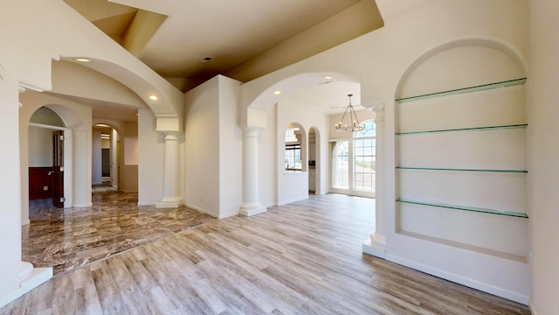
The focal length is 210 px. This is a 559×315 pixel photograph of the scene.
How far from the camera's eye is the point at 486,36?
6.44 feet

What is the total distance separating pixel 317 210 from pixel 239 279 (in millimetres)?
3280

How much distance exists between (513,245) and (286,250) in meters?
2.33

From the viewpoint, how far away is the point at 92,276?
228cm

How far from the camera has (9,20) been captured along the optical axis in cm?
190

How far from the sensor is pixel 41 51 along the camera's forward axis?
218cm

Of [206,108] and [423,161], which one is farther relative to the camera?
[206,108]

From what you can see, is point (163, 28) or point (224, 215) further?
point (224, 215)

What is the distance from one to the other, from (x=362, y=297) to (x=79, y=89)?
6217mm

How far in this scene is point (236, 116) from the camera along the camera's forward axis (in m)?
4.73

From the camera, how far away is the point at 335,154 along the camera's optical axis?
8.09m

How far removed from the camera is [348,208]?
5336 mm

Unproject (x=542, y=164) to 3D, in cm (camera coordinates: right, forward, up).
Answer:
(192, 153, -5)

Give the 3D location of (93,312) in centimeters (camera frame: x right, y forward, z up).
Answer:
(-155, 175, -129)

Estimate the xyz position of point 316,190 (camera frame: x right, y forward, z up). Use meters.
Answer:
(1.32, 7.45, -1.16)

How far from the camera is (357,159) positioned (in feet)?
24.9

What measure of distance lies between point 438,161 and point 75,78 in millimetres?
6606

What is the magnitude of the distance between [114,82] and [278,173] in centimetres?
449

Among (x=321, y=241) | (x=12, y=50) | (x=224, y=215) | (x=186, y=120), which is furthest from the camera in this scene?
(x=186, y=120)

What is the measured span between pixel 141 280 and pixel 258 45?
4.38 metres

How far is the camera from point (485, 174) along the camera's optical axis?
2.09 metres

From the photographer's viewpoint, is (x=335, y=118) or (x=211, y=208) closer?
(x=211, y=208)

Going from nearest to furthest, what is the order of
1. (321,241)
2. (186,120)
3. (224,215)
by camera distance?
(321,241), (224,215), (186,120)
